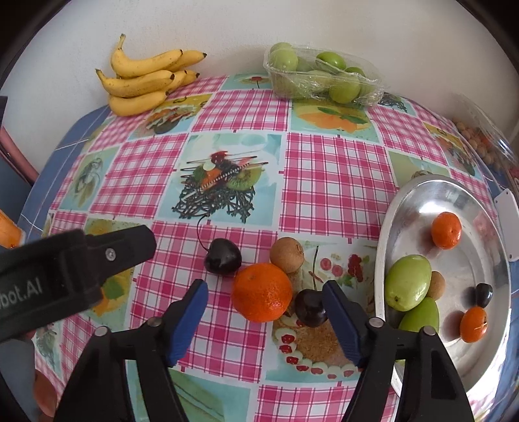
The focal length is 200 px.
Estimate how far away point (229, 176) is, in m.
0.194
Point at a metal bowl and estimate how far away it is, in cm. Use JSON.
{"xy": [422, 200], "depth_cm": 15.3}
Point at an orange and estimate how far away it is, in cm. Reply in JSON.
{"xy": [262, 289], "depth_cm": 11.7}
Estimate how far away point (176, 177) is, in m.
0.199
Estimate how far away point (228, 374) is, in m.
0.121
